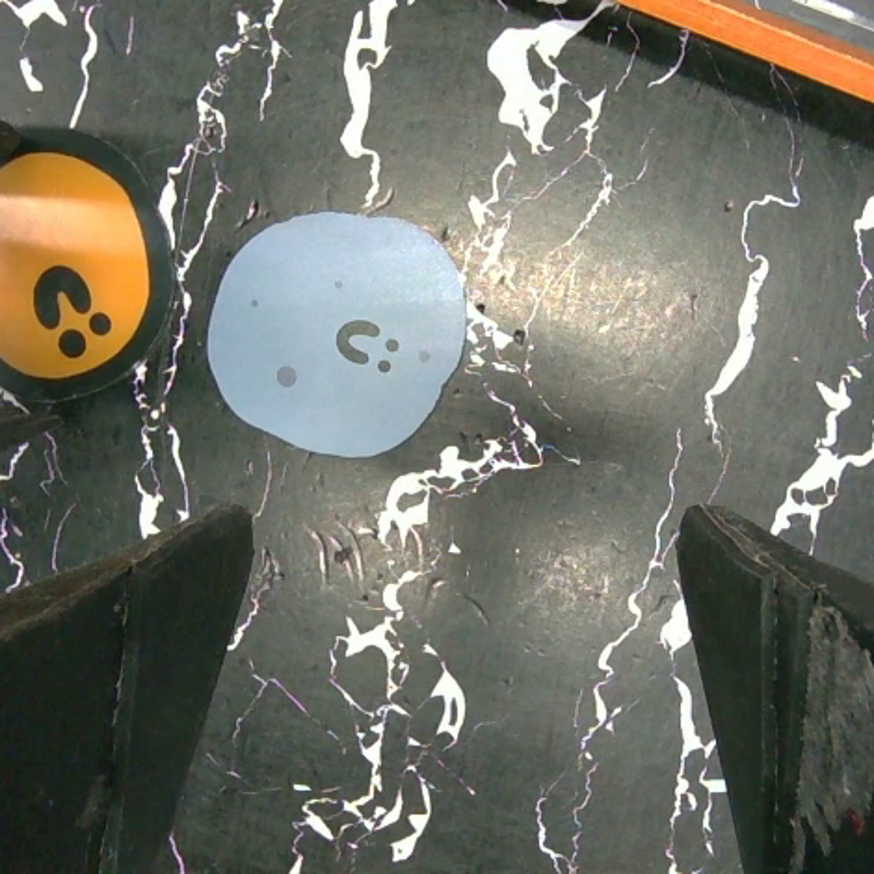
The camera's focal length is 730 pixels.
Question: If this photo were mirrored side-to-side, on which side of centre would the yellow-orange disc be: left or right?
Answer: Right

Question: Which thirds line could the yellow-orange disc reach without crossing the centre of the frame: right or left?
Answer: Left

